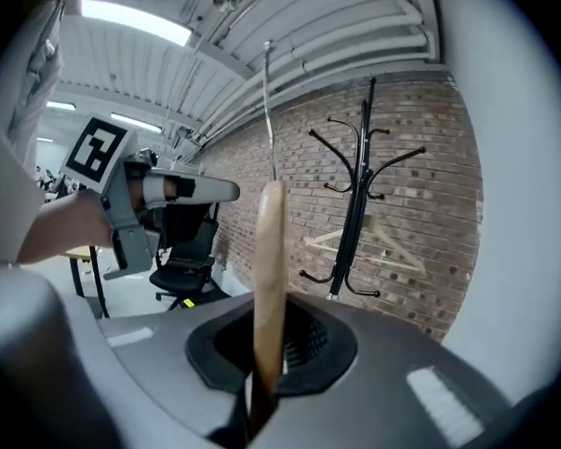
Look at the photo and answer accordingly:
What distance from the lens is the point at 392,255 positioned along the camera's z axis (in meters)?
0.639

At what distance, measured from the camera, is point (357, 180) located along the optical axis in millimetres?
416

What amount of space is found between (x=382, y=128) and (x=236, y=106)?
1.759 meters

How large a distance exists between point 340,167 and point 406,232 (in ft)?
1.870

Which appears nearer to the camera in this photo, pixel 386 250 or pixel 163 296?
pixel 386 250

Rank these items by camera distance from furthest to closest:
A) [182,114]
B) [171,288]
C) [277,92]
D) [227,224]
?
[182,114] → [227,224] → [277,92] → [171,288]

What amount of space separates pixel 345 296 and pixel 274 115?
188.4 centimetres

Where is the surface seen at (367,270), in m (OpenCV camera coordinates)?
(0.505, 0.266, 0.717)

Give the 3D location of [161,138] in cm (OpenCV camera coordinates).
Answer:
(-321.2, -233.8, 272.5)

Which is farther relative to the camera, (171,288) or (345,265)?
(171,288)

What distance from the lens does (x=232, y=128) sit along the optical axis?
207.7 centimetres

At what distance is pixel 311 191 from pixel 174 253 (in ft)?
4.927

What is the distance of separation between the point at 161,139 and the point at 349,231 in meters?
4.796

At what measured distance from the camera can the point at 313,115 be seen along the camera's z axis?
3.433 feet

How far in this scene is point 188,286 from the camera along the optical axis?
1.042m

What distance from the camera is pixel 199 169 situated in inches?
114.20

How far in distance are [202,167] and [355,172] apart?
3469 millimetres

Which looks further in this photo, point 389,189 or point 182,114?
point 182,114

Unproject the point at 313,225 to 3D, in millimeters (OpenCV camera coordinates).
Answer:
(237, 10, 976)

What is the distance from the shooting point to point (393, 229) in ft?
2.125

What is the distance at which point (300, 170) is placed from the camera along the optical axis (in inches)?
43.09

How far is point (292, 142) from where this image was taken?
1177mm

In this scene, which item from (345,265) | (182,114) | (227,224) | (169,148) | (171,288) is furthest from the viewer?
(169,148)
